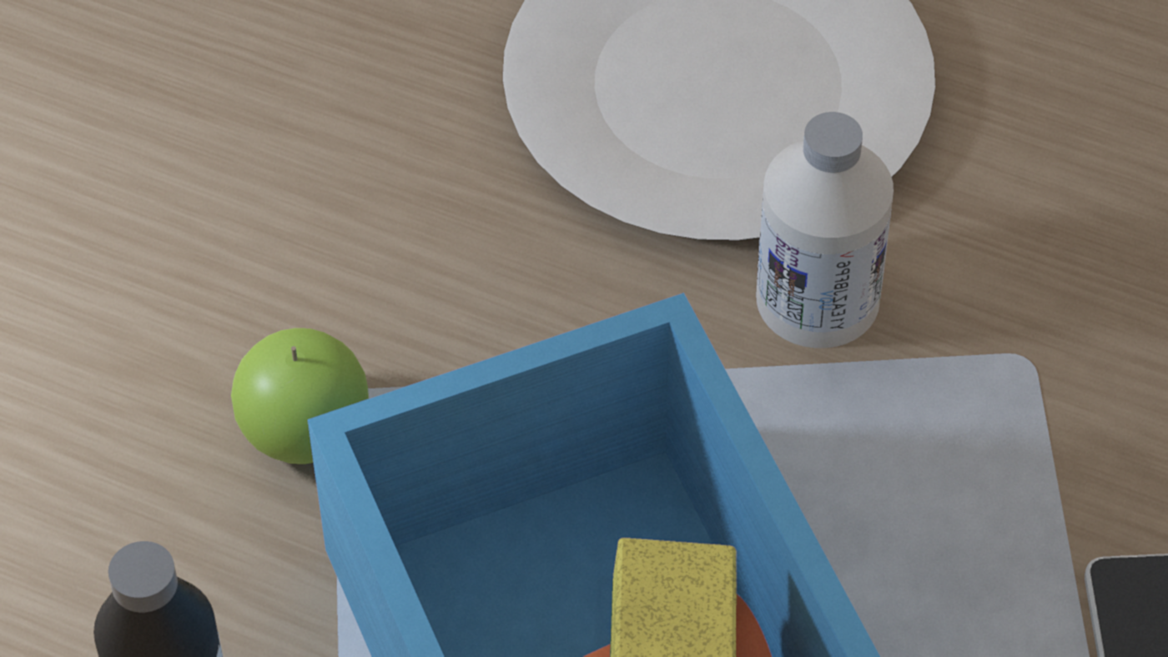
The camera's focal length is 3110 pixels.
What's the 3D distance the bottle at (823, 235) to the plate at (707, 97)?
0.20 m
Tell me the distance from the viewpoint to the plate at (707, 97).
1.79 m
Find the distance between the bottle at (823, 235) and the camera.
1.61 m
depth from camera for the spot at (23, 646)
1.58 m
